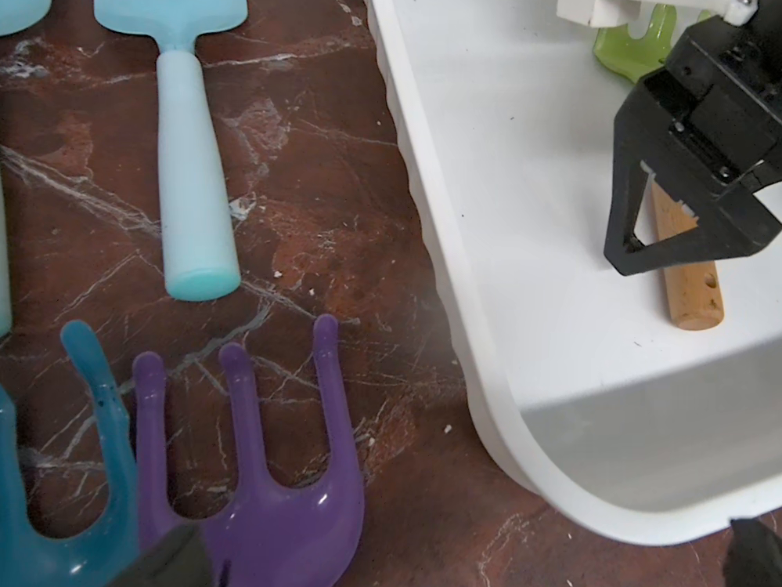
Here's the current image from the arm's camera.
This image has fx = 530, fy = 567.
Which way to the purple fork seen at <284, 535> from the tool tip, left or right? Answer in JSON. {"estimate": "left"}
How far past the fingertips, in the pointing direction, is the purple fork seen at <284, 535>, in mm? Answer in JSON. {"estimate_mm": 56}
